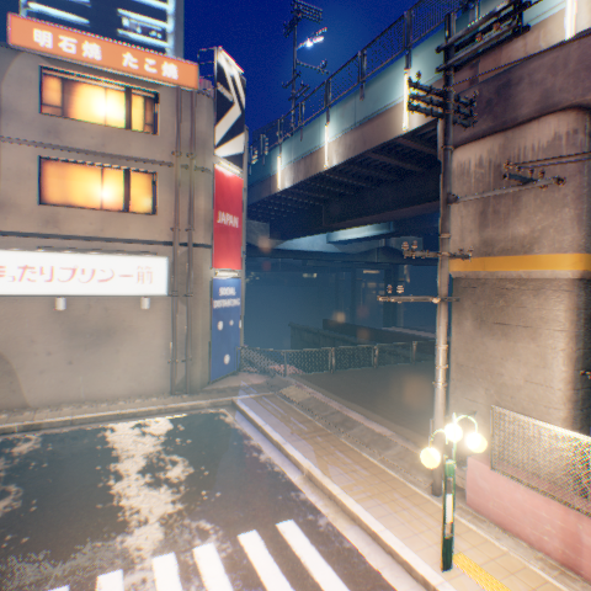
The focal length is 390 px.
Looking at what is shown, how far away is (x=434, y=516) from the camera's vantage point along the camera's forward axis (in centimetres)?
757

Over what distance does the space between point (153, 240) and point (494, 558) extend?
537 inches

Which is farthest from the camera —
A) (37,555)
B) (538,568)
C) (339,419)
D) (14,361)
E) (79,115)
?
(79,115)

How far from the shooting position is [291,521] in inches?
305

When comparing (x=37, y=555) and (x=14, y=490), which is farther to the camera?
(x=14, y=490)

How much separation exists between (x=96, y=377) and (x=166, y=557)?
914 cm

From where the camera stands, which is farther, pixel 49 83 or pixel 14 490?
pixel 49 83

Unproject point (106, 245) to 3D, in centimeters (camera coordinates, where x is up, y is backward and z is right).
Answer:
(181, -1424, -673)

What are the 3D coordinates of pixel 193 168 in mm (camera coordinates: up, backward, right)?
(4906, -15067, -3866)

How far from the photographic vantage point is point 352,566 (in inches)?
258

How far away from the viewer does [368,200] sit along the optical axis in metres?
20.0

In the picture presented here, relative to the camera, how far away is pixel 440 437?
26.9 feet

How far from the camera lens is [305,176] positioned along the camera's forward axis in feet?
61.7

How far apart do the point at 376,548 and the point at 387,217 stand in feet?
53.0

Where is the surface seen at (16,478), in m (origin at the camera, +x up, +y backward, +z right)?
(-4.14, -9.31, -6.34)

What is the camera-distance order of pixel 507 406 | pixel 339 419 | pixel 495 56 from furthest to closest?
pixel 339 419, pixel 495 56, pixel 507 406

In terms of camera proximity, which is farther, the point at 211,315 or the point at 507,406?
the point at 211,315

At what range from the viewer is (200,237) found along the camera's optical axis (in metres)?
15.7

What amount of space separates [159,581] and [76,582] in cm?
123

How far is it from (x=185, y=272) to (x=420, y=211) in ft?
36.0

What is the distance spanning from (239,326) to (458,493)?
12430 mm

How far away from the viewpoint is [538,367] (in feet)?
26.4

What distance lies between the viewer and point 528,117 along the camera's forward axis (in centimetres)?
801
